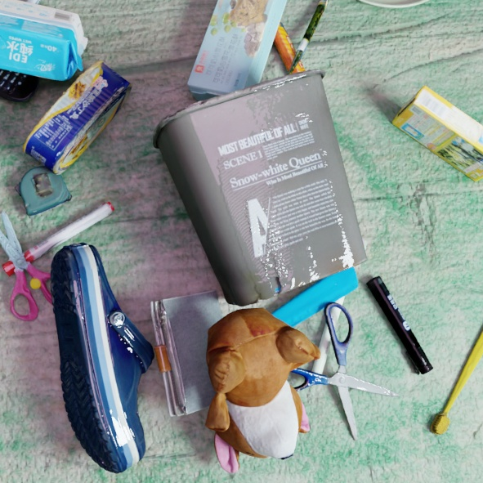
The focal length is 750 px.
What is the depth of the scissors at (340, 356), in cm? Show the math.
Opposite edges: (332, 302), (356, 439)
Real size parallel to the image plane ≈ 16.5 cm
Size in the image = sqrt((356 - 332)^2 + (439 - 302)^2) = 139 px
Distance = focal length * real size / size in the image = 750 * 16.5 / 139 = 89.0 cm
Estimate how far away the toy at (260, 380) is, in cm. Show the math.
Opposite edges: (236, 310), (235, 471)
Real size parallel to the image plane ≈ 17.4 cm
Size in the image = sqrt((236 - 235)^2 + (471 - 310)^2) = 161 px
Distance = focal length * real size / size in the image = 750 * 17.4 / 161 = 81.1 cm
